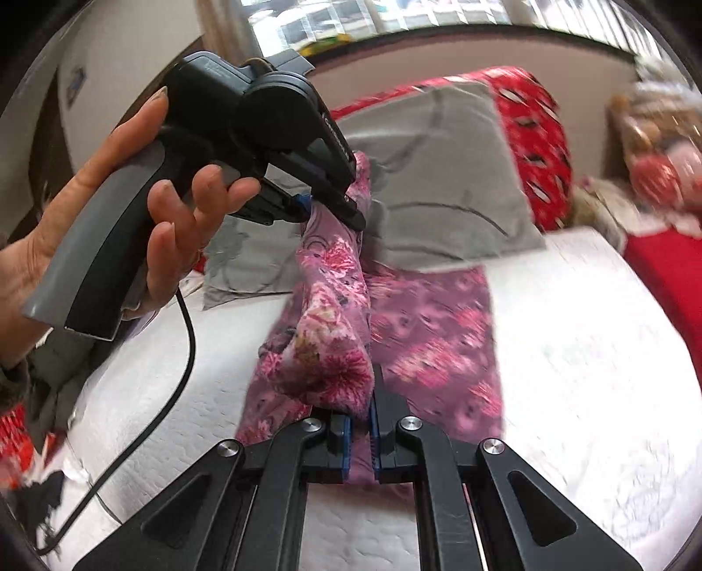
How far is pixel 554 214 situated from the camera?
388 mm

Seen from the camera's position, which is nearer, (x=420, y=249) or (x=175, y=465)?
(x=175, y=465)

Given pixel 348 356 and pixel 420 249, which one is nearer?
pixel 348 356

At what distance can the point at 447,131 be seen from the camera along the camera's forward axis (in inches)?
11.80

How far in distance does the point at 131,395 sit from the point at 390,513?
0.405 meters

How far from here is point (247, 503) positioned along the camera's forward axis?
0.185ft

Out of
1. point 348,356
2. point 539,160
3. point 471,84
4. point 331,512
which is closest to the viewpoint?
point 348,356

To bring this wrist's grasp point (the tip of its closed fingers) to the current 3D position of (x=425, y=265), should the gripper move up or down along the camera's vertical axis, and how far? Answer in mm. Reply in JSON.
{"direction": "up", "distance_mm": 82}

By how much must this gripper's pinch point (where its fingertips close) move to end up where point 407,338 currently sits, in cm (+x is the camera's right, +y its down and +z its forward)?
(4.8, 0.0, 11.5)

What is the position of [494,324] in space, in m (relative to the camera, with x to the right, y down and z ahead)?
(0.139, 0.025, 0.241)

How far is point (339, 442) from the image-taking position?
0.075 meters

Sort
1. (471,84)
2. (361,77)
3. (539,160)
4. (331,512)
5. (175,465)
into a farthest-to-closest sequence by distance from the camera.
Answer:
(361,77) > (539,160) > (471,84) > (175,465) > (331,512)

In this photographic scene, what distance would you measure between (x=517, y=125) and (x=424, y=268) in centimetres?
32.4

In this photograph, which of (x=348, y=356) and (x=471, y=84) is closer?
(x=348, y=356)

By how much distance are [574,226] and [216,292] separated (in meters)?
0.698

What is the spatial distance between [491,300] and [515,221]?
0.421ft

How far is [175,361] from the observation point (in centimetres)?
35.1

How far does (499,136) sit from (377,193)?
7.70 inches

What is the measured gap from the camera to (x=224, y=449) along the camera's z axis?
64 millimetres

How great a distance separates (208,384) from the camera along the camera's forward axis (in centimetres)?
28.7

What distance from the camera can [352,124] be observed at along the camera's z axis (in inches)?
13.64

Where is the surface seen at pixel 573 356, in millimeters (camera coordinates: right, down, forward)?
(191, 49, 174)

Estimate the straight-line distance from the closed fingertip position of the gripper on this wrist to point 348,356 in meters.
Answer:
0.047

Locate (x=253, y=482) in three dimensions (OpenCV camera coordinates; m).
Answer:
(-0.029, 0.053, 0.062)

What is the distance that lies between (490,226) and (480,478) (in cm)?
33.0

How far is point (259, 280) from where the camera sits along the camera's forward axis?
0.418m

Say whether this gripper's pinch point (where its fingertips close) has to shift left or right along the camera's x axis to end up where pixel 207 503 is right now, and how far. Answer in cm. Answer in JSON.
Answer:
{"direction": "left", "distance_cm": 3.6}
